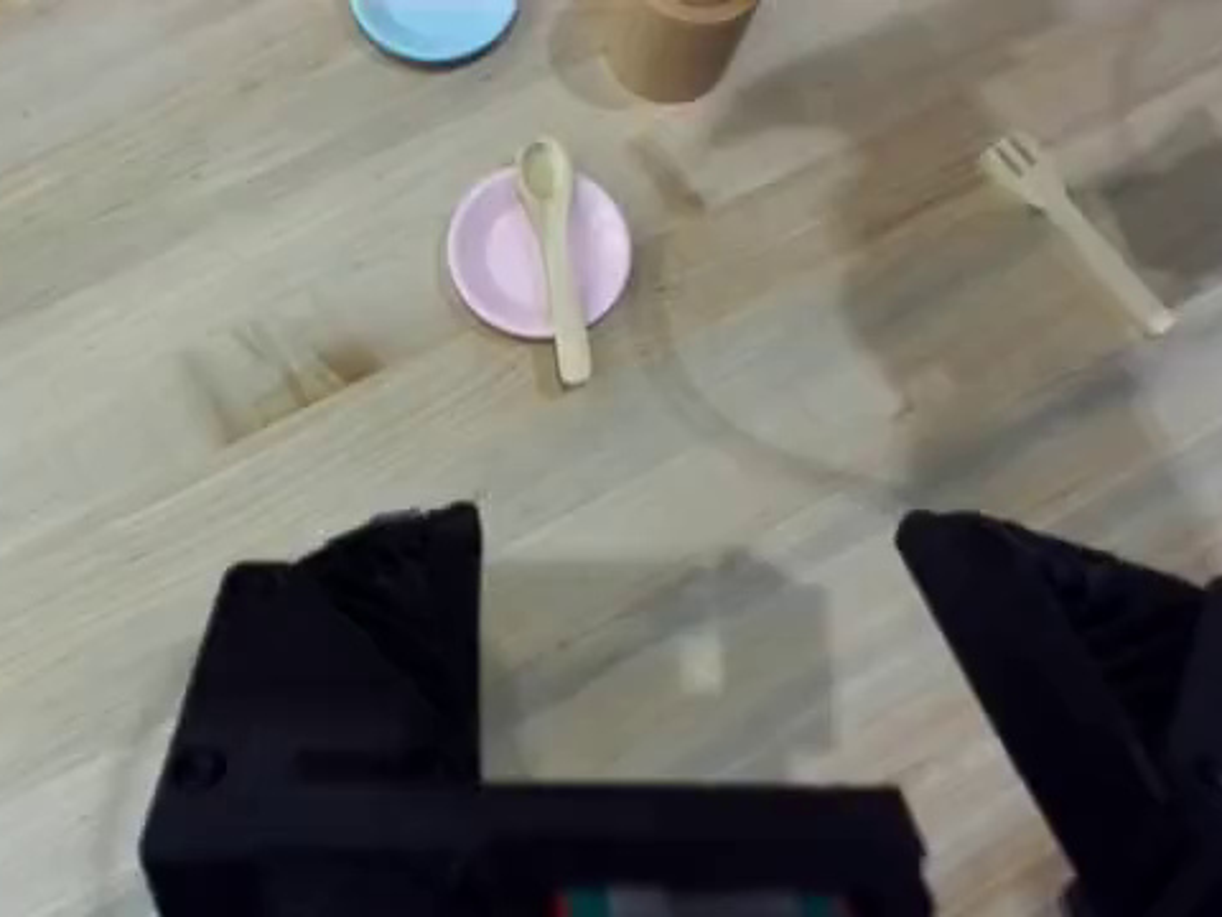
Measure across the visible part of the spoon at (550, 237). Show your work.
Real span ≈ 10.8 cm
Endpoints: (542, 141), (564, 382)
Span in the image = √((564 - 542)² + (382 - 141)²) = 242 px
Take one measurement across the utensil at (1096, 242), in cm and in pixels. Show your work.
Real span ≈ 11.0 cm
Endpoints: (997, 143), (1174, 320)
Span in the image = √((1174 - 997)² + (320 - 143)²) = 250 px
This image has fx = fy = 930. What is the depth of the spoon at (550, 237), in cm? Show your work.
Depth = focal length · real span / span in the image = 930 · 10.8 / 242 = 41.5 cm
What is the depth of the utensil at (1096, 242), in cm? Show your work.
Depth = focal length · real span / span in the image = 930 · 11.0 / 250 = 40.9 cm
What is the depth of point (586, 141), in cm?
42.3
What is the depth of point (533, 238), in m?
0.405
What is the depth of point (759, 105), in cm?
42.9
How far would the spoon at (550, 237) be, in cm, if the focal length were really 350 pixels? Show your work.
Depth = focal length · real span / span in the image = 350 · 10.8 / 242 = 15.6 cm
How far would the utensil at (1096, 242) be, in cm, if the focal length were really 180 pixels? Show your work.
Depth = focal length · real span / span in the image = 180 · 11.0 / 250 = 7.9 cm
